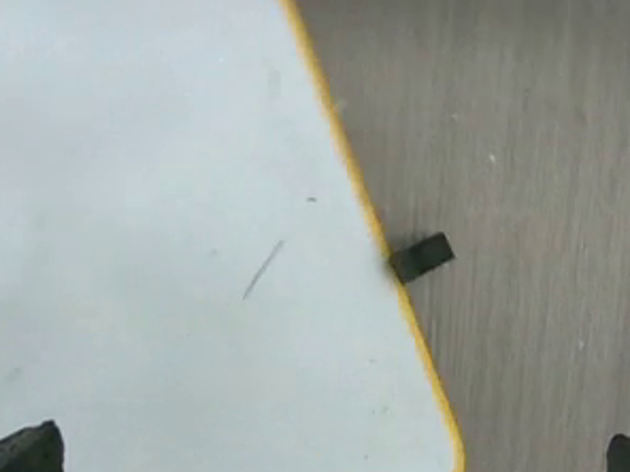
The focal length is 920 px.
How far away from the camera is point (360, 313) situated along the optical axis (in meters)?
0.36

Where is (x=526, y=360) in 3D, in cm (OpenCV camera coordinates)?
(9.6, 5.7, 40.9)

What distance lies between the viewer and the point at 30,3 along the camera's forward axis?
293 mm

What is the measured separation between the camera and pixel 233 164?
33.6 centimetres

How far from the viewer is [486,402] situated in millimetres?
410

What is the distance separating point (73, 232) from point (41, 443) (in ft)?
0.49

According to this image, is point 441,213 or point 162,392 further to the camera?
point 441,213

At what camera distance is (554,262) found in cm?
40.9

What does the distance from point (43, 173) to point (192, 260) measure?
57 millimetres

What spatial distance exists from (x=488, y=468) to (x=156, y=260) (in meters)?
0.20

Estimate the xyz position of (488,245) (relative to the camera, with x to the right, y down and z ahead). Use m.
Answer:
(0.078, 0.005, 0.410)

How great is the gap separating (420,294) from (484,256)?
0.109ft

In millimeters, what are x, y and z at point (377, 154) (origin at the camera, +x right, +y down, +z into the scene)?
(28, -35, 410)

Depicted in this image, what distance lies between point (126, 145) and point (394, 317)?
134mm

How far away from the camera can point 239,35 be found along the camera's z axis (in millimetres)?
355

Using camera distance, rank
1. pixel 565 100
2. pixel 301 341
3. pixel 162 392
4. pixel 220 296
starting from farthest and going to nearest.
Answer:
pixel 565 100, pixel 301 341, pixel 220 296, pixel 162 392

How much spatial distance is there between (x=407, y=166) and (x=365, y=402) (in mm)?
114

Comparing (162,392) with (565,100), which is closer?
(162,392)

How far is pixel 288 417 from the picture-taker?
322 mm

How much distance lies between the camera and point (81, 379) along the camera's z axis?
0.27m

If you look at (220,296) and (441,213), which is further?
(441,213)

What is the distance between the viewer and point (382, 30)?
0.41 m

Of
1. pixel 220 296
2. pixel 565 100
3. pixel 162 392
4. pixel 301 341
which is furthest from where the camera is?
pixel 565 100
